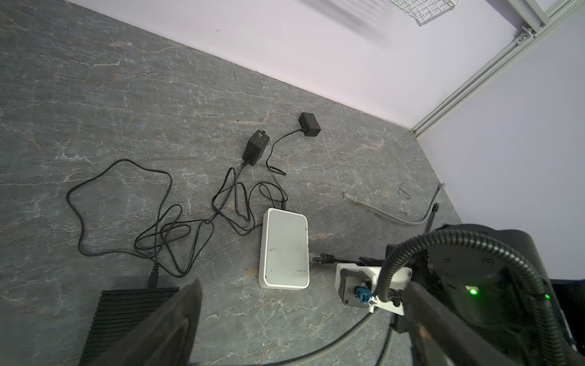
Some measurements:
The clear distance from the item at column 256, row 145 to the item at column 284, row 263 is 91 mm.
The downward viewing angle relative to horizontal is 49°.
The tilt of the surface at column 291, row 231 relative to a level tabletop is 3°.
